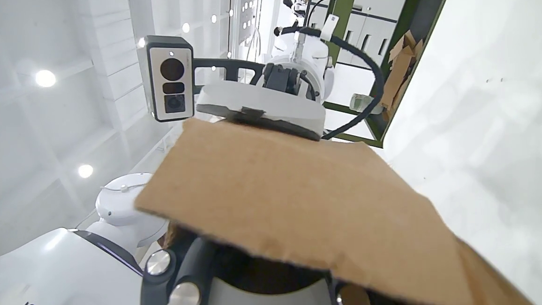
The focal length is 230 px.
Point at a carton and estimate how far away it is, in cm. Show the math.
Position in the image: (407, 51)
Edge pixels: (383, 106), (412, 35)
Size in pixels = √((412 - 383)² + (106 - 35)²) = 77 px
True size ≈ 29.2 cm
Distance = focal length · true size / size in pixels = 230 · 29.2 / 77 = 87.2 cm
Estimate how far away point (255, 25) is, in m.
6.264
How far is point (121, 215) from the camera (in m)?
0.394
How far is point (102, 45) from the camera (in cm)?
353.1
